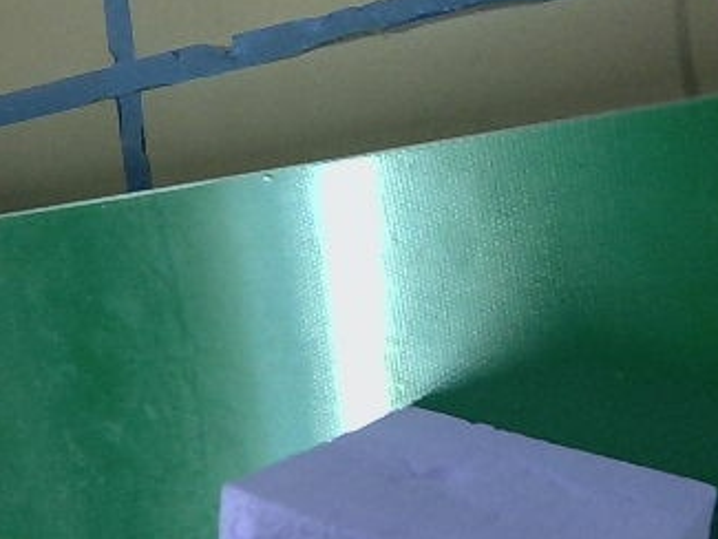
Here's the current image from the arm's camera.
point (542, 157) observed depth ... 19 centimeters
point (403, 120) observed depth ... 28 centimeters
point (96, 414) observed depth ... 25 centimeters
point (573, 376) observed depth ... 19 centimeters
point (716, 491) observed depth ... 18 centimeters
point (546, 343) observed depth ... 19 centimeters
